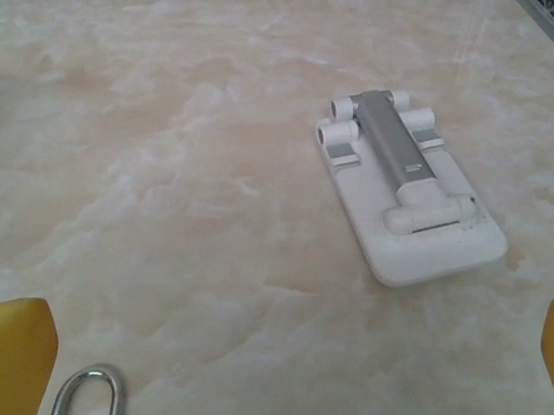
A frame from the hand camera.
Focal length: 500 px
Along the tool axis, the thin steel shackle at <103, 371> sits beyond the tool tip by 2.5 inches.
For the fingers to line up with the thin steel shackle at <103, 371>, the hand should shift 3.0 inches to the left.
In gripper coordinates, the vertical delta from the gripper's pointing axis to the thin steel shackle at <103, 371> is 3.6 inches down.
